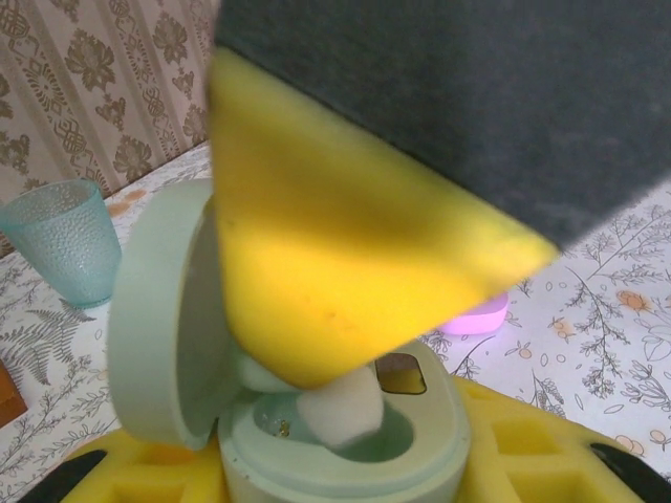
[request] Quick one: depth of the open green case @ column 346, row 461? Reply in plain English.
[reply] Looks like 5 cm.
[request] How far is the spot at column 580, row 267 beyond the white earbud @ column 341, row 409 as seen from the camera? Reply in plain English.
[reply] Roughly 29 cm farther from the camera.
[request] The spot at column 363, row 394 or the spot at column 593, row 247: which one is farther away from the camera? Reply in plain English.
[reply] The spot at column 593, row 247 is farther.
[request] Camera distance of the spot at column 502, row 437? Reply in plain English.
[reply] Looks like 7 cm.
